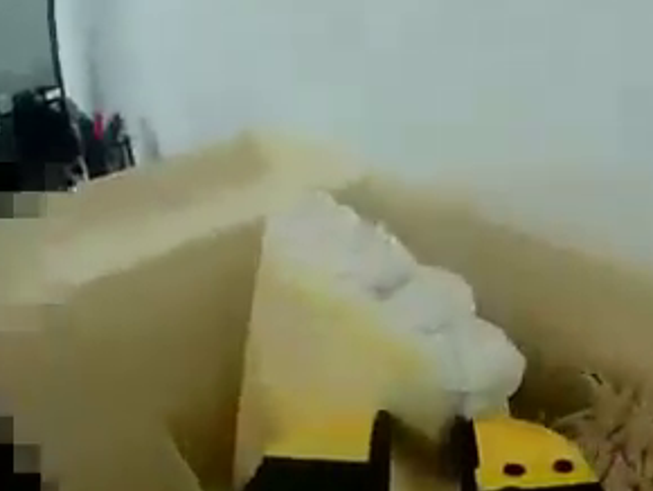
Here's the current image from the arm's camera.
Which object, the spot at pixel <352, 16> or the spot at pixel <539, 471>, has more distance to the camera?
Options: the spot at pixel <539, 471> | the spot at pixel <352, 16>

the spot at pixel <352, 16>

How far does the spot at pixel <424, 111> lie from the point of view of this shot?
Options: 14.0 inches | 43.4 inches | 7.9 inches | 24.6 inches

7.9 inches

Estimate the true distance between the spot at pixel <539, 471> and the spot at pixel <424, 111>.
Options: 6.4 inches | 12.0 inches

6.4 inches

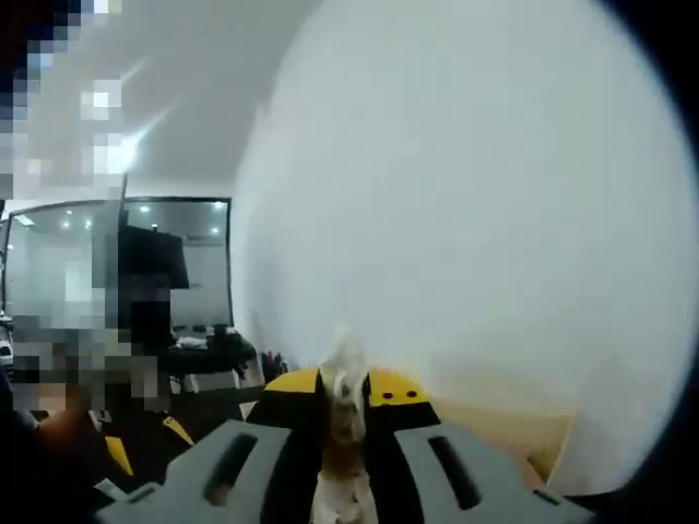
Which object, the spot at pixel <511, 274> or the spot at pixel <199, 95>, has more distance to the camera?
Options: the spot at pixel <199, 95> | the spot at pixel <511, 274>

the spot at pixel <199, 95>

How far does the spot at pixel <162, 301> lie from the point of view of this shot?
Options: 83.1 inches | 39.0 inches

39.0 inches

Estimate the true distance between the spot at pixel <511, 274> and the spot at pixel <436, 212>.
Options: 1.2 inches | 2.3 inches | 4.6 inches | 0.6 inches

4.6 inches

